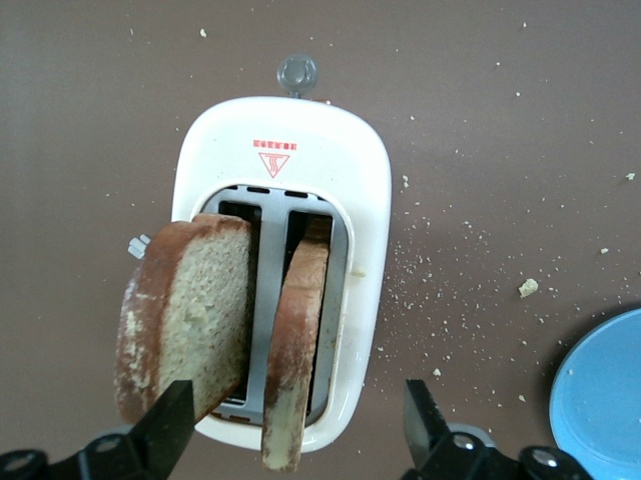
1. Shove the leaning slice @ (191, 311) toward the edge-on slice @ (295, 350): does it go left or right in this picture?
Right.
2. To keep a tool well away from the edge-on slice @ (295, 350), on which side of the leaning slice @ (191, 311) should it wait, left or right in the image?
Left.
